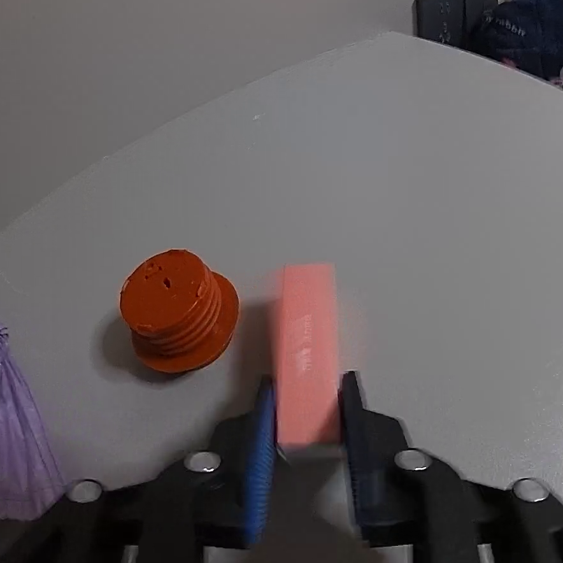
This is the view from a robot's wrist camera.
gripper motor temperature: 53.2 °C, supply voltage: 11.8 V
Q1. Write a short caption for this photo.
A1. A robot gripper reaches around a pink block on a grey table.

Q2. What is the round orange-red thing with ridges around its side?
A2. A threaded plug or cap

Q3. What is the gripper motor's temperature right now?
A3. 53.2 °C

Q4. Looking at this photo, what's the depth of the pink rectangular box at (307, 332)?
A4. Depth: 12.1 cm.

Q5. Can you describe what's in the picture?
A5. A black gripper has its jaws on either side of a pink rectangular object on a grey surface, with an orange-red ridged plug to its left and some purple fabric at the left edge.

